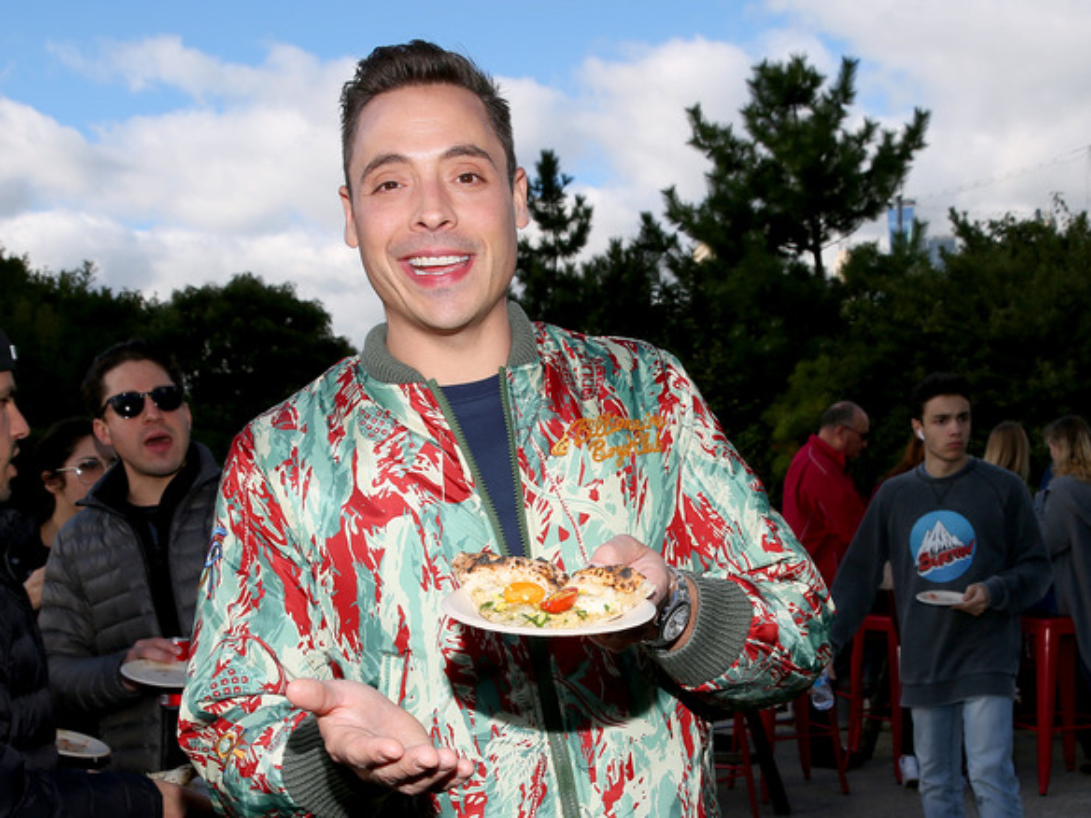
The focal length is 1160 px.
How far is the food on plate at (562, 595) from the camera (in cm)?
177.7
